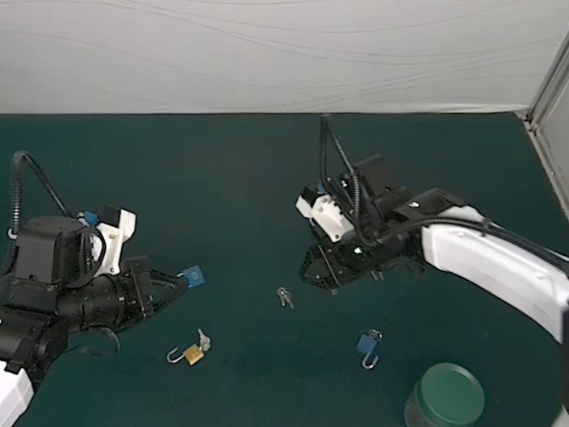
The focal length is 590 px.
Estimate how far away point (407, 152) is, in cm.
120.3
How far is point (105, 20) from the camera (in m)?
1.084
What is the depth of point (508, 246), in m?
0.574
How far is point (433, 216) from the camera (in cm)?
64.9
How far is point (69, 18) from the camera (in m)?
1.076
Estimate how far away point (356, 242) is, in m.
0.780
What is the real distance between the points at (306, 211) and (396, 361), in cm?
27.1
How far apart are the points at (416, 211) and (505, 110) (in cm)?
74.4
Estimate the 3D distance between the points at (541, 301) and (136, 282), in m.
0.404
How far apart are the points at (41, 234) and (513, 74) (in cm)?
101.7
